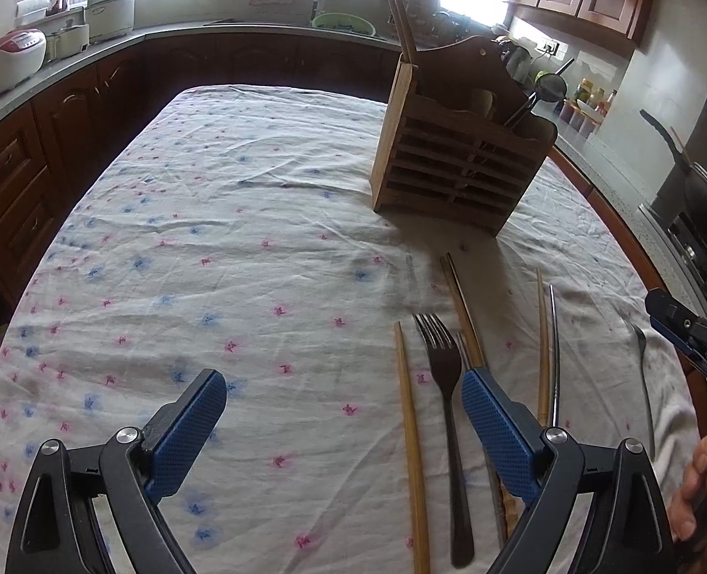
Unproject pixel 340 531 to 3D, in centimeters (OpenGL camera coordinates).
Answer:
(-0.5, -12.2, -12.2)

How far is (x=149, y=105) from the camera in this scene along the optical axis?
3.503 feet

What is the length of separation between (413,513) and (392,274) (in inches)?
6.56

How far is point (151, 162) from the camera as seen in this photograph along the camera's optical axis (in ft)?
0.886

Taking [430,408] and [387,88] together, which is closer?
[430,408]

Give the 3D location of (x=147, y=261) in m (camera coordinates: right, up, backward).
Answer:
(-0.150, 0.018, -0.194)

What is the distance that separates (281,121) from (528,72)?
1.445 meters

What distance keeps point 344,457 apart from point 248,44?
1415 millimetres

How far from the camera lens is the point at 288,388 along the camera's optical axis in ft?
0.547

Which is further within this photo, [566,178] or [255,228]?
[566,178]

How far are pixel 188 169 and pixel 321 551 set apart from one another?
0.333m

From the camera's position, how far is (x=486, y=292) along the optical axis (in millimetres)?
252

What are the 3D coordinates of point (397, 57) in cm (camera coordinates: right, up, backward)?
(19.4, 96.3, -105.6)

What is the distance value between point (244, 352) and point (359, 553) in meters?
0.130

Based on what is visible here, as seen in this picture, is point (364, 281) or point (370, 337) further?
point (364, 281)

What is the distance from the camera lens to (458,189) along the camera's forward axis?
270mm

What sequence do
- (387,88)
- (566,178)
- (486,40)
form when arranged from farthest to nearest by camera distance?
(387,88) → (566,178) → (486,40)

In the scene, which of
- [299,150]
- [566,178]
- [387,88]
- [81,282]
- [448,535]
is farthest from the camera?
[387,88]

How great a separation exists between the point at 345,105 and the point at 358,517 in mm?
523

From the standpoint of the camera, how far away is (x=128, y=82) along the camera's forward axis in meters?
0.837

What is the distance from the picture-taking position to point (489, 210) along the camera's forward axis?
0.289 m

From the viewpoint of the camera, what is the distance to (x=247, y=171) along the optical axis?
285 mm

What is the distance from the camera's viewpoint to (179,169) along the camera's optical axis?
0.882ft
